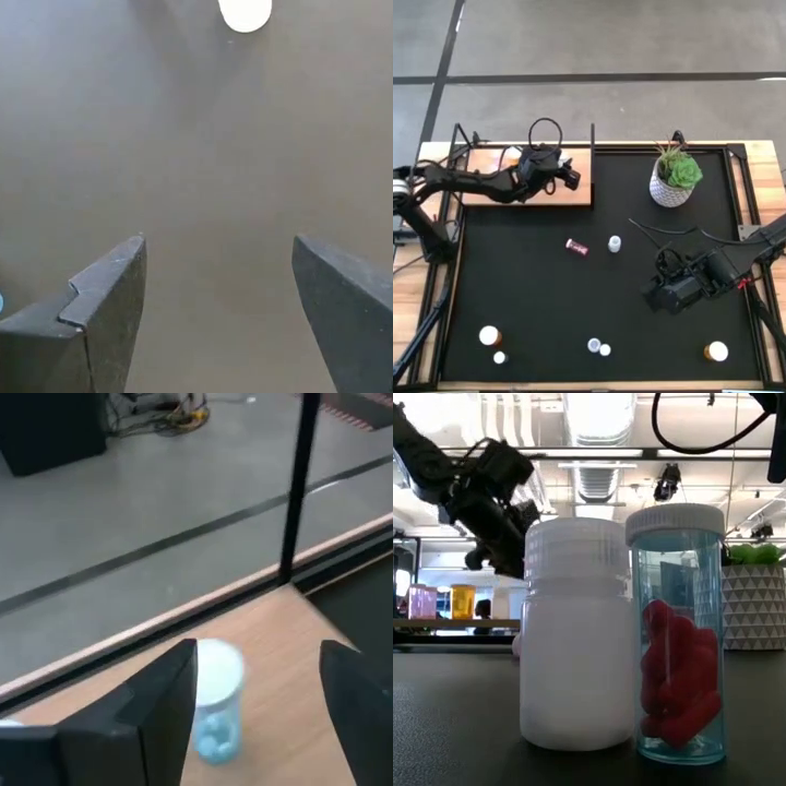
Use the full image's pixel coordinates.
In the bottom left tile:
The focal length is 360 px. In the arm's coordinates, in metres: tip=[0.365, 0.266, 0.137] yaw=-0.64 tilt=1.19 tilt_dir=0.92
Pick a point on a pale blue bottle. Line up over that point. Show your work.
Pale blue bottle: at (216, 699)
Spot straight below the gripper: (247, 759)
Offset right in the image ≈ -0.014 m
Offset up in the image ≈ -0.005 m (measured in the arm's xy plane; from this camera angle, the point appears above the landing spot)
Image right, in the arm's axes = (cos(yaw), sin(yaw)) = (cos(-0.64), sin(-0.64)) = (0.802, -0.597)
Image up, in the arm's axes = (-sin(yaw), cos(yaw)) = (0.597, 0.802)
Move = offset right × image right + offset up × image up = -0.014 × (0.802, -0.597) + (-0.005) × (0.597, 0.802) = (-0.014, 0.004) m
New position = tip + move = (0.365, 0.266) + (-0.014, 0.004) = (0.351, 0.270) m
Distance to move = √((-0.014)² + 0.004²) = 0.015 m
Already lined up (within 0.02 m)? 0.015 < 0.02, so yes
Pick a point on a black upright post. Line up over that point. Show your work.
Black upright post: at (301, 480)
Spot straight below the gripper: (247, 759)
Offset right in the image ≈ 0.026 m
Offset up in the image ≈ 0.106 m
Image right, in the arm's axes = (cos(yaw), sin(yaw)) = (cos(-0.64), sin(-0.64)) = (0.802, -0.597)
Image up, in the arm's axes = (-sin(yaw), cos(yaw)) = (0.597, 0.802)
Move = offset right × image right + offset up × image up = 0.026 × (0.802, -0.597) + 0.106 × (0.597, 0.802) = (0.084, 0.069) m
New position = tip + move = (0.365, 0.266) + (0.084, 0.069) = (0.449, 0.335) m
Distance to move = √(0.084² + 0.069²) = 0.109 m
Already lined up (within 0.02 m)? 0.109 ≥ 0.02, so no
